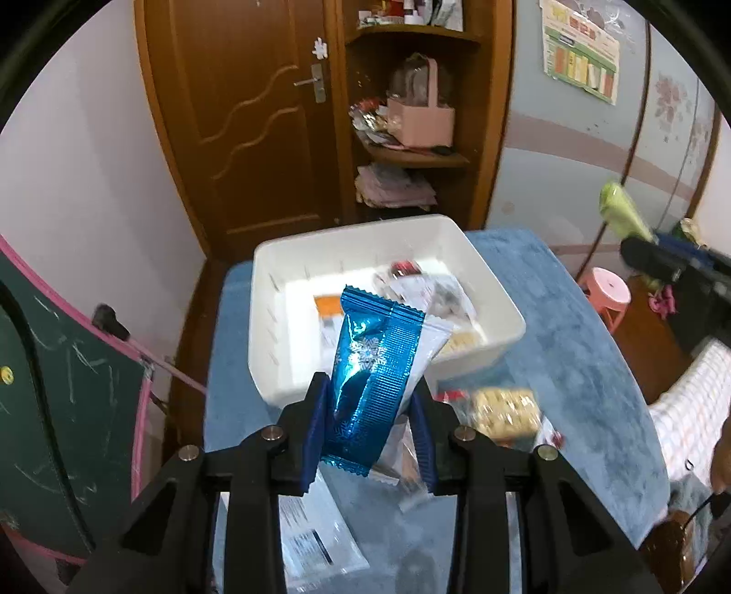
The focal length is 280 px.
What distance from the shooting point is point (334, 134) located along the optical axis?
1.048m

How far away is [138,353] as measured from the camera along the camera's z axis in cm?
52.0

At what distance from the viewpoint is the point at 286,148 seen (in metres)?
1.055

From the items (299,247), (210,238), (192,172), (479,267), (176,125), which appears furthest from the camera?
(210,238)

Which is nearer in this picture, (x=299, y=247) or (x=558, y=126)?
(x=299, y=247)

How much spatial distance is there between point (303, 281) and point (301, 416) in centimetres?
41.7

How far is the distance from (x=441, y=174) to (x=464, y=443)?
99.8 centimetres

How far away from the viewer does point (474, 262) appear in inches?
14.97

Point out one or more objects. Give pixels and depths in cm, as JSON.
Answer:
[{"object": "orange-and-white packet", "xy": [327, 309], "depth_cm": 42.6}, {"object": "white bin", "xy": [457, 238], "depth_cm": 42.3}, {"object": "shiny blue foil snack packet", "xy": [373, 379], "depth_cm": 10.6}, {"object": "white packet", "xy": [315, 544], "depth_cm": 21.8}]

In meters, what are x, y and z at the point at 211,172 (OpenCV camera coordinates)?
(-0.697, -0.626, 1.046)

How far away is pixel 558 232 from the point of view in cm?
85.9

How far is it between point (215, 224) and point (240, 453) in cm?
146.6

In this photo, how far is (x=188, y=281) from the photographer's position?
128.0 centimetres

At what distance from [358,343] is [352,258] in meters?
0.384

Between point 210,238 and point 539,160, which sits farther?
point 210,238

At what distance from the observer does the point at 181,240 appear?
1.205 m

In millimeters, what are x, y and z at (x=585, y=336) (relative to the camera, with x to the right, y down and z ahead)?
(371, 46, 363)

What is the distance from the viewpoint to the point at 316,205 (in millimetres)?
1308
